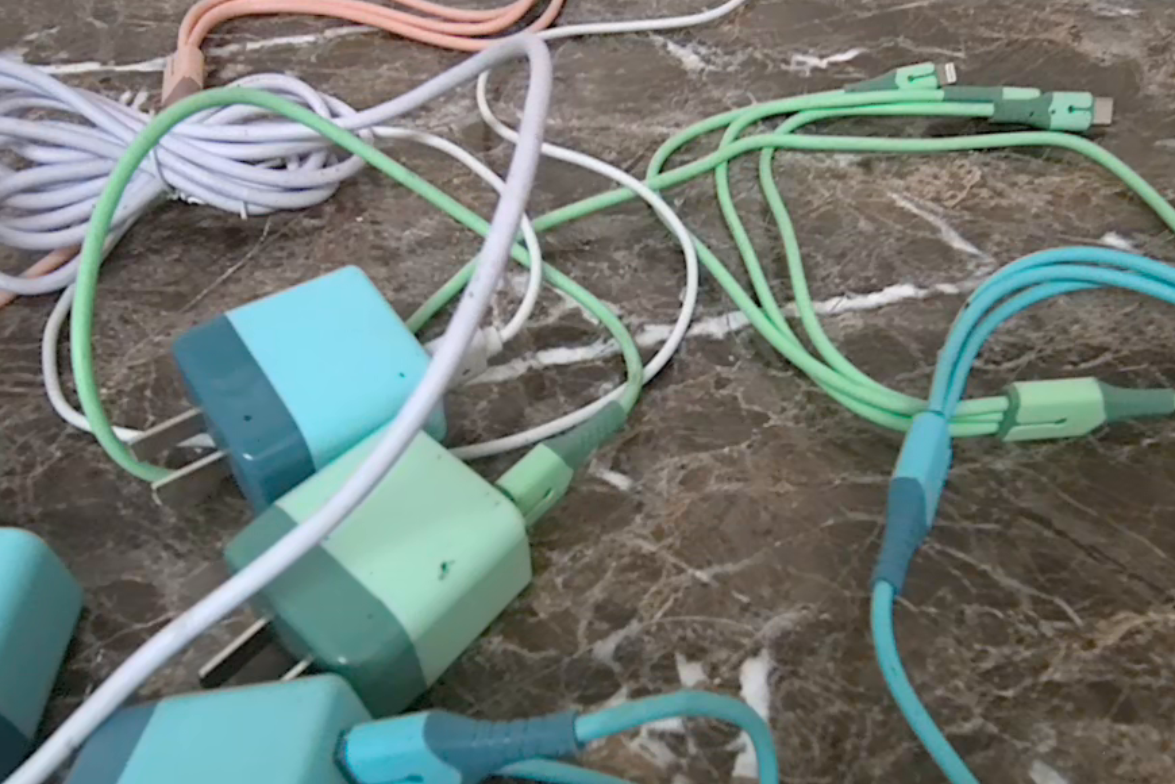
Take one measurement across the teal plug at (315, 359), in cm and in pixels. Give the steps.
True size ≈ 4.6 cm
Opposite edges: (207, 432), (391, 309)
Size in pixels = √((391 − 207)² + (432 − 309)²) = 221 px
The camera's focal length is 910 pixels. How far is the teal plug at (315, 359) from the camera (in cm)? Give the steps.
Depth = focal length × true size / size in pixels = 910 × 4.6 / 221 = 18.9 cm
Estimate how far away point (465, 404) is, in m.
0.226
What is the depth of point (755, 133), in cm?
29.1
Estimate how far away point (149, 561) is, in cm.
20.0
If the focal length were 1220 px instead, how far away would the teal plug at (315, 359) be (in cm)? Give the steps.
Depth = focal length × true size / size in pixels = 1220 × 4.6 / 221 = 25.4 cm
